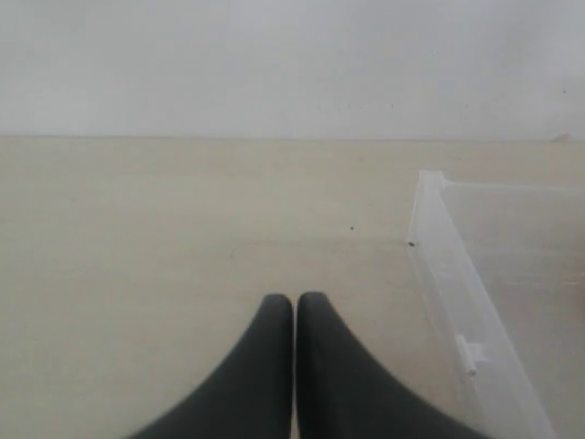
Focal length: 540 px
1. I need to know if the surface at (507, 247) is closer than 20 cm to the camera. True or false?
false
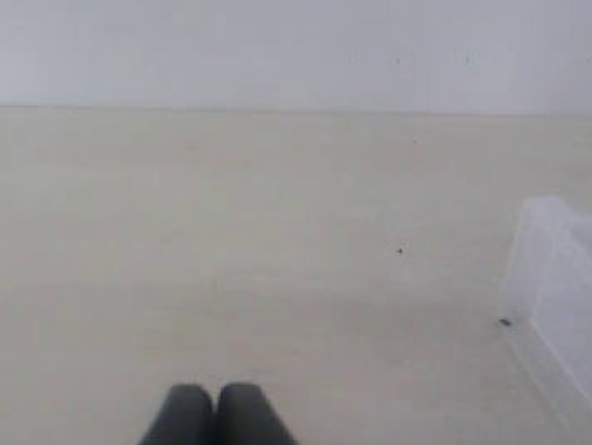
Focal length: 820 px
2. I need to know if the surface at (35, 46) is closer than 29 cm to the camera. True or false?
false
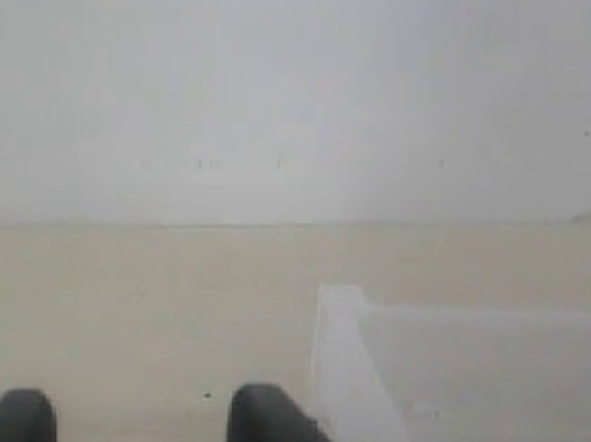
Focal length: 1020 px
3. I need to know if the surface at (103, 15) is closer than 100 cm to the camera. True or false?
true
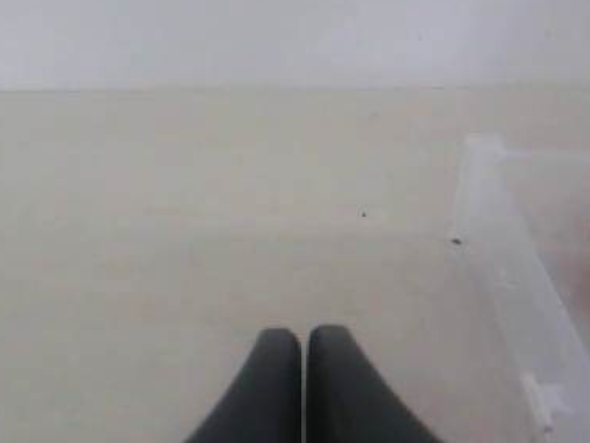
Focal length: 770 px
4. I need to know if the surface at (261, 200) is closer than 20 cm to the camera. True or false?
false
